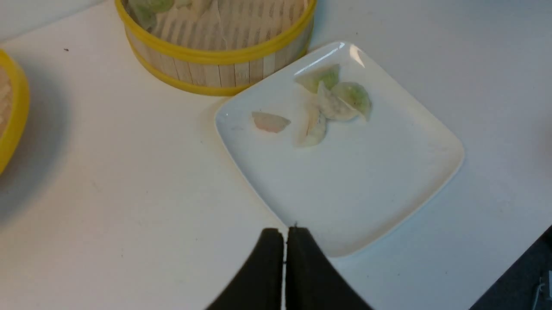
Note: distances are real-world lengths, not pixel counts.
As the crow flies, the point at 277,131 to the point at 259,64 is 3 inches.
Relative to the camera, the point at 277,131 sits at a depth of 19 inches.
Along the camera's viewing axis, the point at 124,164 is 18 inches out.
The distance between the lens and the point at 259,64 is 19 inches.
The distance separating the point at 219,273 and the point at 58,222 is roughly 7 inches.
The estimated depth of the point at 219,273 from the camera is 16 inches.
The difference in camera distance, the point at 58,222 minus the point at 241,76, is -3 inches.
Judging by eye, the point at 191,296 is 15 inches from the camera.
